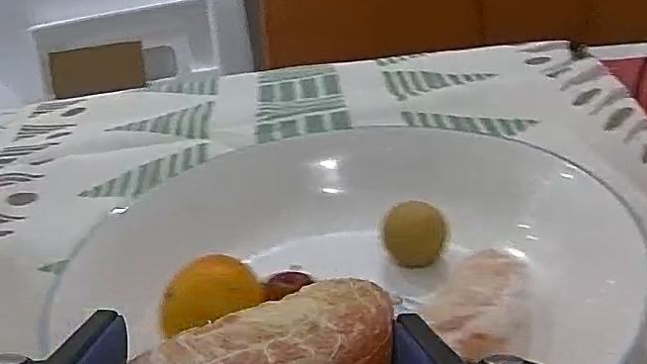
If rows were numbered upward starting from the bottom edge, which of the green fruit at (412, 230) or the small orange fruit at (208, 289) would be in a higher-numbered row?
the green fruit
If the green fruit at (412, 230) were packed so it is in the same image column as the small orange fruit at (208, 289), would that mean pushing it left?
yes
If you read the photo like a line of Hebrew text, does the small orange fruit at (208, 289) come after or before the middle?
after
